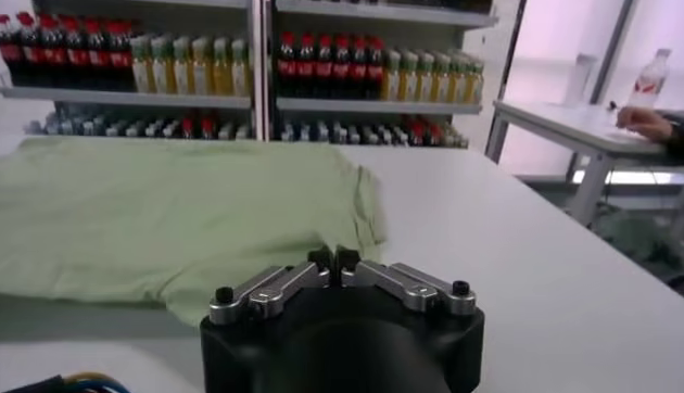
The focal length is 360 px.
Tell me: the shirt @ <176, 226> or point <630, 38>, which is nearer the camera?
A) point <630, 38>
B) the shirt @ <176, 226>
B) the shirt @ <176, 226>
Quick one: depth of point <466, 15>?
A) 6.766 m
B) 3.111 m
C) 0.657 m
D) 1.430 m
D) 1.430 m
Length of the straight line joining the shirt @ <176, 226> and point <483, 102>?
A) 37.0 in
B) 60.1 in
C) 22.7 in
B) 60.1 in
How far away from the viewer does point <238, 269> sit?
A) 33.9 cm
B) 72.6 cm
A) 33.9 cm
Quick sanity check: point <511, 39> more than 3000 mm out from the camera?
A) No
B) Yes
A) No
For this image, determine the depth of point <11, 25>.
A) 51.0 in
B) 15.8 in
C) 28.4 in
A) 51.0 in
